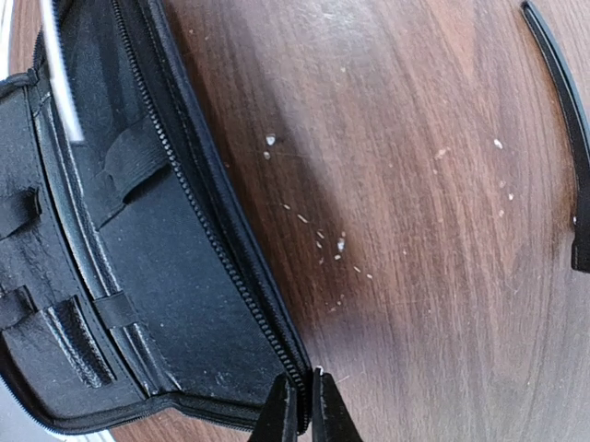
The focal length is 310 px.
### Give an estimate of the distance between pixel (x=447, y=110) and pixel (x=370, y=167). I need it in centimetres. Round it. Reply in plain English.
It's about 4 centimetres.

### What is the depth value of pixel (x=244, y=104)? I need it in centimetres. Round it. Reply in plain English.
12 centimetres.

### Estimate how far from the lens pixel (x=370, y=167) is. I need it in centimetres. Round it. Reply in plain English.
I'd say 11 centimetres.

### Tell me the distance between pixel (x=244, y=104) and pixel (x=300, y=154). I need it in centimetres. Round it. Reply in plain English.
approx 3 centimetres

